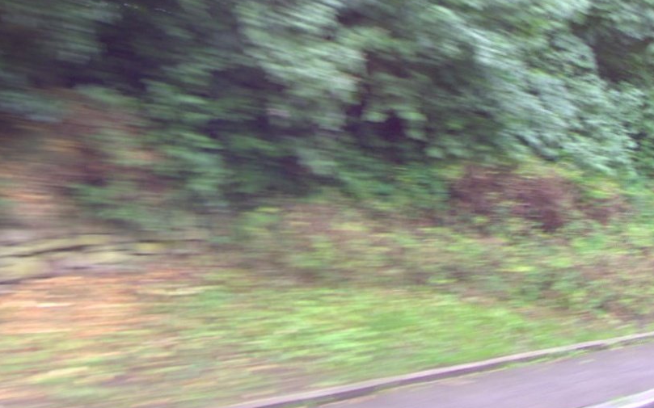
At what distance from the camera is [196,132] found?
26.0ft

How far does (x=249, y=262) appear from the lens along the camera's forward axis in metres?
8.41

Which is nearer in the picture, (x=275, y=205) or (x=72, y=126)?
(x=72, y=126)

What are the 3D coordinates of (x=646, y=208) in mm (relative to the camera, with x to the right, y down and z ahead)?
(4690, 58, 12976)

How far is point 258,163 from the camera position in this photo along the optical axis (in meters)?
9.15

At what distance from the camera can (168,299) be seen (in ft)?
23.2

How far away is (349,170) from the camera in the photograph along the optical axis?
946 centimetres

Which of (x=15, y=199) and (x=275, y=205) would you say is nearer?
(x=15, y=199)

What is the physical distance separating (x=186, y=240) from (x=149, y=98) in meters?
1.48

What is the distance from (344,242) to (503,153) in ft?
10.2

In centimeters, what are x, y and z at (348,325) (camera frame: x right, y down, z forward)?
(17, 106, 744)

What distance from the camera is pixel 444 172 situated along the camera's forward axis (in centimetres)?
1050

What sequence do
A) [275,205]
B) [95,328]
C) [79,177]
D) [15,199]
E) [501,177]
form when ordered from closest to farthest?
[95,328]
[15,199]
[79,177]
[275,205]
[501,177]

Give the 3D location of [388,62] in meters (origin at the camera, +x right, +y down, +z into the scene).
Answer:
(0.74, -1.71, 10.32)

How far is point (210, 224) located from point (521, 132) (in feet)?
16.6

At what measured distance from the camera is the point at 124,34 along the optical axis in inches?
349

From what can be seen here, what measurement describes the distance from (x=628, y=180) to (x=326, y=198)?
18.0 ft

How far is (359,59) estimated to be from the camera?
849cm

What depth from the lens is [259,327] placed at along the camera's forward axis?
22.6 ft

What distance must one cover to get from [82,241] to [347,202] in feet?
11.5

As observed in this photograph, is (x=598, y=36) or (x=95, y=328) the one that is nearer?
(x=95, y=328)

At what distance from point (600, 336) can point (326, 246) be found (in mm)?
2927

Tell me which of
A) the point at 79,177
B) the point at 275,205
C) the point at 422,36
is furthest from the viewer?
the point at 422,36
